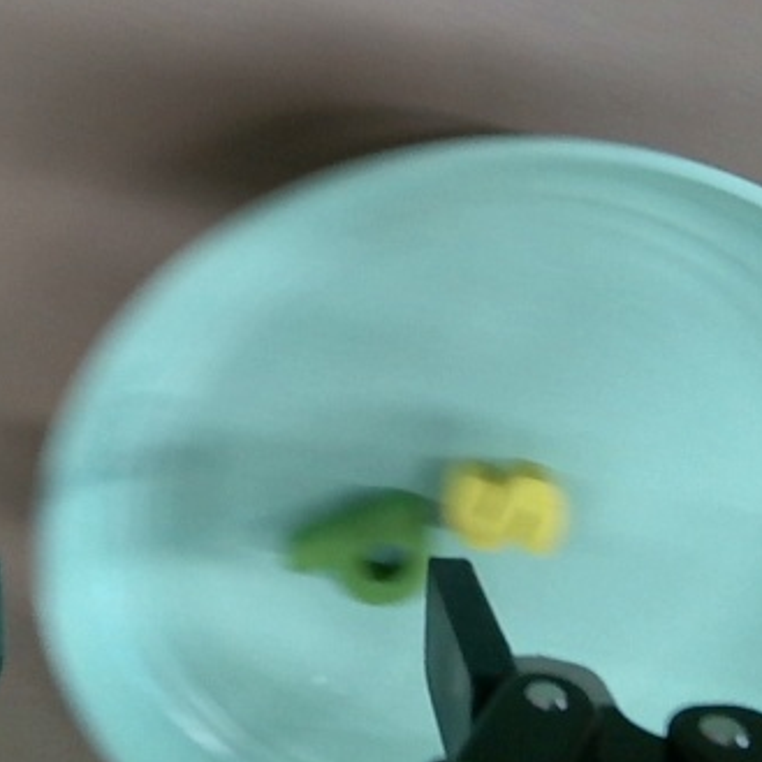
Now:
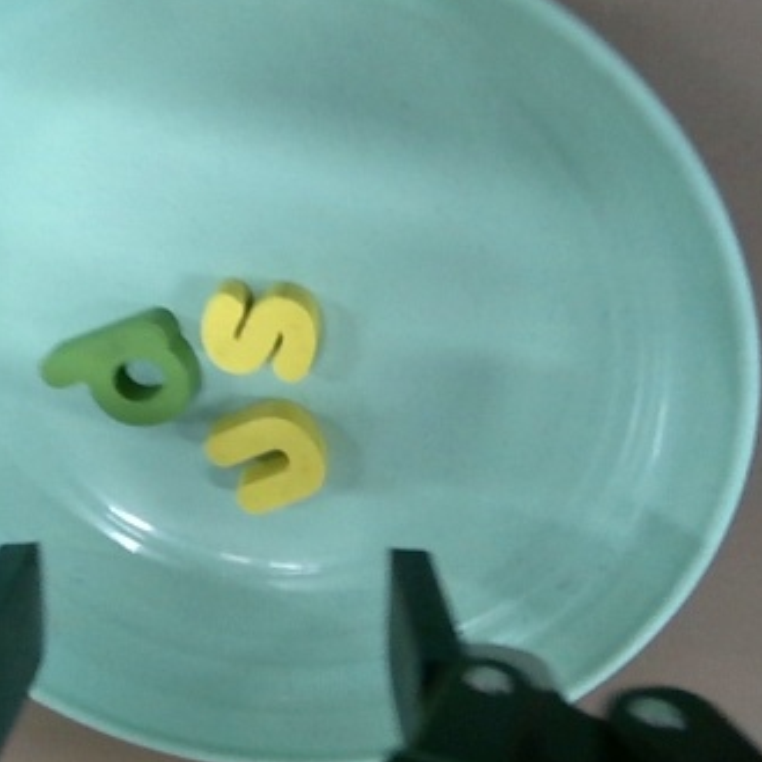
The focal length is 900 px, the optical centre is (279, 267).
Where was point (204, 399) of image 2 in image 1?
hidden
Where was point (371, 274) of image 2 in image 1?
[608, 448]
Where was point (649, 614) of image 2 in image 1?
out of view
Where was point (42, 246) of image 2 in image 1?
[291, 442]
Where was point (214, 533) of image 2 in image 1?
hidden
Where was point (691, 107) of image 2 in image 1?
out of view
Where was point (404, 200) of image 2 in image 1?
[640, 380]
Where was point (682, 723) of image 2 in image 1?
on the gripper
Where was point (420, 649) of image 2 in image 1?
on the gripper
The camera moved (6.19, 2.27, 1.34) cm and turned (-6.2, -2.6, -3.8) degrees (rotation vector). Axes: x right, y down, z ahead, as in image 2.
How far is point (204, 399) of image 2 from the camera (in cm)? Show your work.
Match in image 1: hidden, so can't triangulate
Depth by eye ≈ 20.6 cm
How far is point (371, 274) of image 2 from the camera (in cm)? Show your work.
Match in image 1: (608, 448)
Lens distortion: small
Corrected for the turn = (608, 448) rotated by (6.2, 2.6, 3.8) degrees = (639, 373)
Disparity in x = 639 − 371 = 268 px
Pixels from centre = 639 − 279 = 360 px
Depth = (focal length × move right − pixels from centre × move ahead) ÷ disparity = (900 × 6.19 − 360 × 1.34) ÷ 268 = (5571 − 482.4) ÷ 268 = 5088.6 ÷ 268 = 19.0 cm
